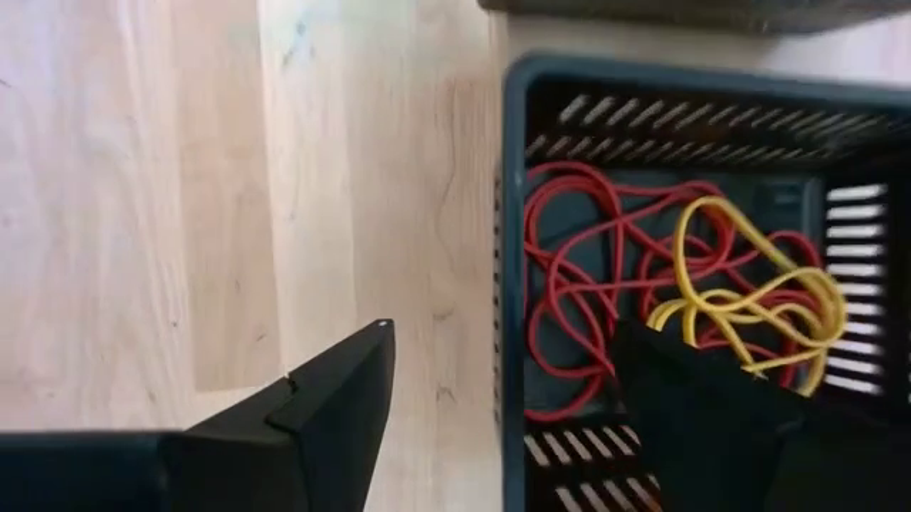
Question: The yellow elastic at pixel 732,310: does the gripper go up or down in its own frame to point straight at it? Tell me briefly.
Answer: Go down.

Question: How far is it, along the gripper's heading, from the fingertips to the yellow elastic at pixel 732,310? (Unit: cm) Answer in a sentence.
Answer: Moving straight along its axis, the tool tip reaches the level of the yellow elastic at pixel 732,310 after 17.4 cm.

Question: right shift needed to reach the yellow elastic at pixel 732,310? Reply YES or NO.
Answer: YES

